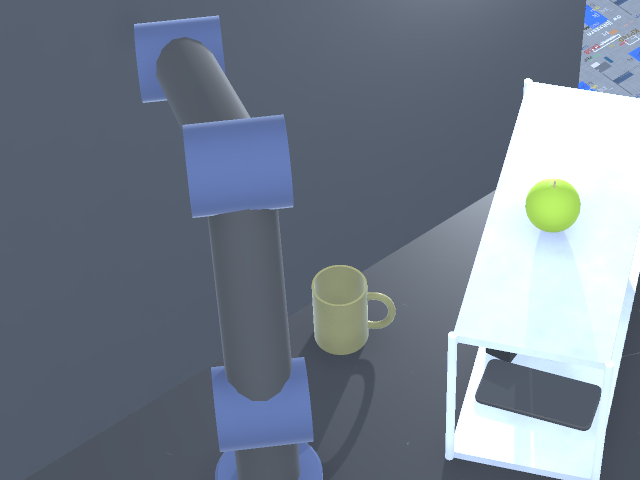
point (315, 312) camera distance - 2.36 meters
farther from camera (point (298, 302) vs the mug at (344, 309)) - point (298, 302)
the phone at (538, 394) distance to camera - 2.31 meters
spatial distance the phone at (538, 394) to the mug at (344, 309) - 0.27 meters
front-most of point (352, 169), point (222, 466) - point (222, 466)
point (95, 72) range from camera - 2.40 meters
